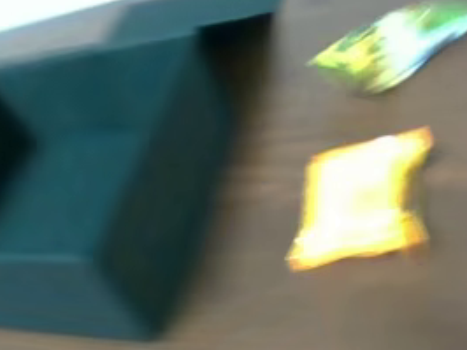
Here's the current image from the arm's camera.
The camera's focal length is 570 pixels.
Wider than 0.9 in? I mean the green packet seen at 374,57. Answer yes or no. yes
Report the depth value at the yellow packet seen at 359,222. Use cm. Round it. 29 cm
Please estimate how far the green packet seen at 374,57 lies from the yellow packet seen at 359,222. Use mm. 132 mm
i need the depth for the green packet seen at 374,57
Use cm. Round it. 37 cm
